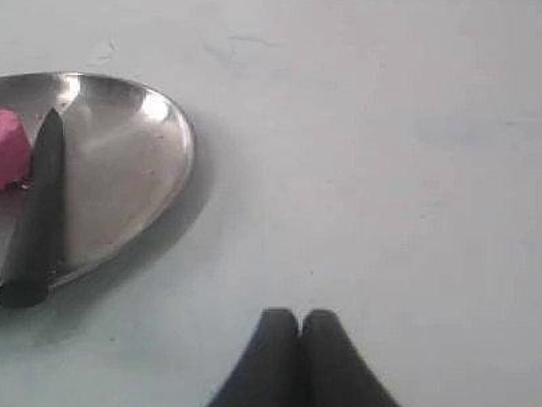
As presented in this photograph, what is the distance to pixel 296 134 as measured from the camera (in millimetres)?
459

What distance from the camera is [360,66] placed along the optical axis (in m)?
0.536

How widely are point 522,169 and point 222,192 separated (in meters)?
0.189

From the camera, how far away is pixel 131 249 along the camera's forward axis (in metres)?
0.369

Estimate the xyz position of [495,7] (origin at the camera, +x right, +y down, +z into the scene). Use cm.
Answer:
(21.5, -18.8, 62.2)

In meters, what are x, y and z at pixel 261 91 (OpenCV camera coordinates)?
(-0.007, -0.087, 0.512)

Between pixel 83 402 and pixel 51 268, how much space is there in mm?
78

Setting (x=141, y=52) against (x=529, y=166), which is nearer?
(x=529, y=166)

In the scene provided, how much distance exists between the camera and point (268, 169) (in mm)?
428

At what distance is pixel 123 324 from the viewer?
1.077 feet

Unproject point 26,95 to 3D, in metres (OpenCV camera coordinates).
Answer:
(-0.184, -0.081, 0.503)

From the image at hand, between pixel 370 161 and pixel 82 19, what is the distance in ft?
1.200

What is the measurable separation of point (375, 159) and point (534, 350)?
0.168 meters

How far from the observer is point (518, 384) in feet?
0.940

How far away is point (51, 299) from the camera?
0.344 metres

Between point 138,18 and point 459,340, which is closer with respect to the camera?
point 459,340

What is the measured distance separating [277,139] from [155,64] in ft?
0.535

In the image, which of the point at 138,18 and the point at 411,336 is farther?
the point at 138,18

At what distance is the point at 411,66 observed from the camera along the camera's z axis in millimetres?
532

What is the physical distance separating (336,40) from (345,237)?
0.266 metres

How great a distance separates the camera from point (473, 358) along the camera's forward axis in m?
0.299
